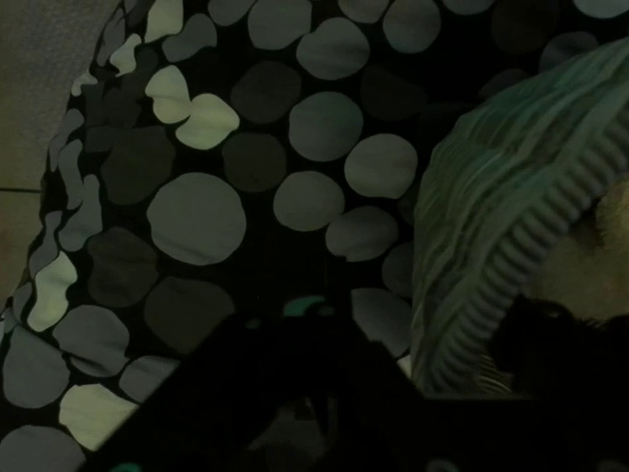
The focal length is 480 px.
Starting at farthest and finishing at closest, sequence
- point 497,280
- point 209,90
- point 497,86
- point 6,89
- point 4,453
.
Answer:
point 6,89 → point 4,453 → point 209,90 → point 497,86 → point 497,280

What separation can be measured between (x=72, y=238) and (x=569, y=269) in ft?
1.408

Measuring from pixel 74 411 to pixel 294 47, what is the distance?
40.9 cm

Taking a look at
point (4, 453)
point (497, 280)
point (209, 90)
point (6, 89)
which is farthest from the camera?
point (6, 89)

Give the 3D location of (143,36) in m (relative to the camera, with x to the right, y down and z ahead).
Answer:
(-0.162, -0.189, 0.458)

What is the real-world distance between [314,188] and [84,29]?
1070 millimetres

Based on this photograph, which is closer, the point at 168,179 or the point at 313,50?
the point at 313,50

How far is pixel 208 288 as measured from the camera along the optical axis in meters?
0.425

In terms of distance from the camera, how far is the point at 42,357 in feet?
1.574

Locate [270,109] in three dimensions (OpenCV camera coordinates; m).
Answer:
(-0.035, -0.100, 0.382)

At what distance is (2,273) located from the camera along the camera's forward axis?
56.01 inches

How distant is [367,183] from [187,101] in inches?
6.66

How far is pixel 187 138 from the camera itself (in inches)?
16.09

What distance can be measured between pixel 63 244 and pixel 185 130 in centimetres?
18.2

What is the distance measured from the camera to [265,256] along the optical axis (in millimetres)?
408

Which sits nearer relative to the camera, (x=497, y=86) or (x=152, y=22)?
(x=497, y=86)

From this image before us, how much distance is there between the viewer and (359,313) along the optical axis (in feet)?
1.331

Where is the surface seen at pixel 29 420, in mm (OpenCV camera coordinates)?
(-295, 191, 500)

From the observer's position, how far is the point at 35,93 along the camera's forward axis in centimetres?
124.6

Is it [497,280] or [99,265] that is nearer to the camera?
[497,280]

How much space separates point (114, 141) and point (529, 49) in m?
0.361

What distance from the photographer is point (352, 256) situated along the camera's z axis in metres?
0.396

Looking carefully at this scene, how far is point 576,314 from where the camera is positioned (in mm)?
262
